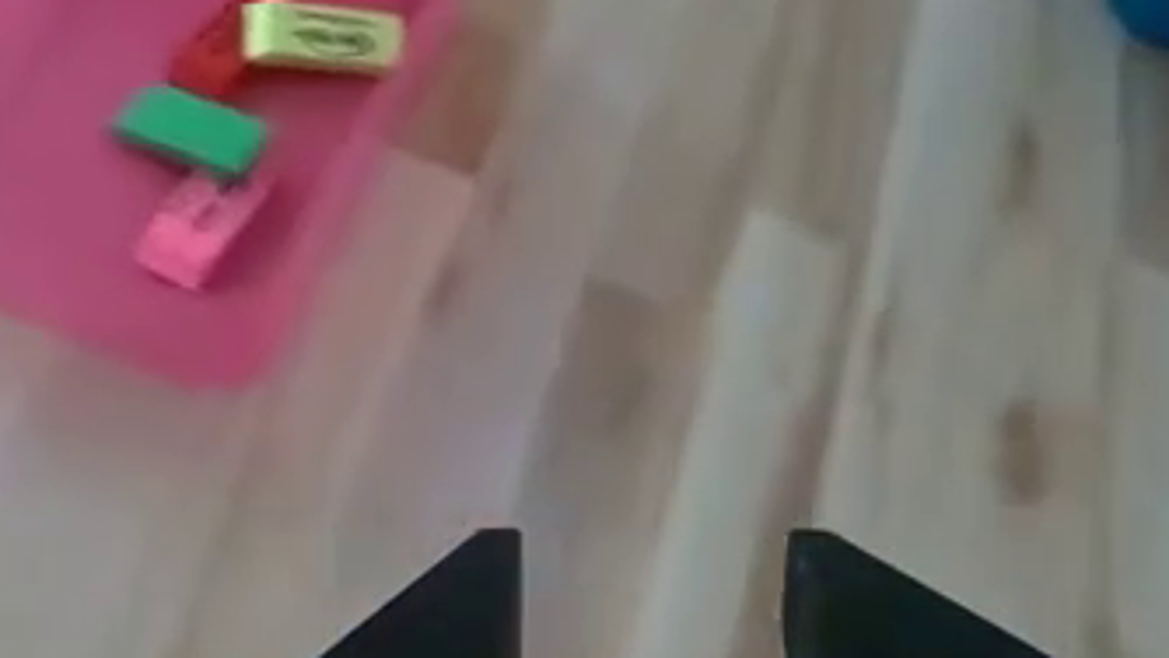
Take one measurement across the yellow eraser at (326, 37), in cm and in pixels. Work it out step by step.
Physical size ≈ 5.2 cm
Edges: (241, 30), (402, 45)
Size in the image = √((402 − 241)² + (45 − 30)²) = 162 px
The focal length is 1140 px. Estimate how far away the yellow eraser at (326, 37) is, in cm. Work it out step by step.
Distance = focal length × physical size / size in the image = 1140 × 5.2 / 162 = 36.6 cm
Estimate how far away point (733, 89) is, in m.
0.415
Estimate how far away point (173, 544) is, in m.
0.301
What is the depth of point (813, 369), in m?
0.368
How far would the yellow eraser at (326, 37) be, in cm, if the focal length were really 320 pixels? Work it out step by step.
Distance = focal length × physical size / size in the image = 320 × 5.2 / 162 = 10.3 cm
